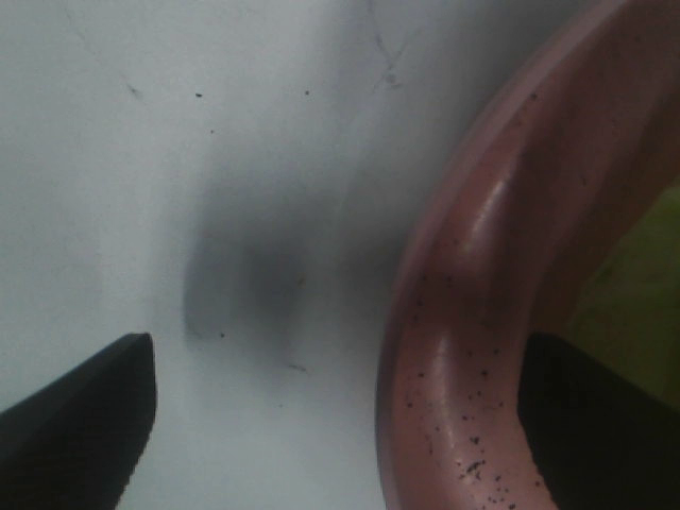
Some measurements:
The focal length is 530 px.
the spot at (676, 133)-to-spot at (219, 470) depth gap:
48 mm
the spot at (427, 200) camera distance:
134 mm
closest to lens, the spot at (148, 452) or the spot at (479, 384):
The spot at (479, 384)
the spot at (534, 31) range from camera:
122 mm
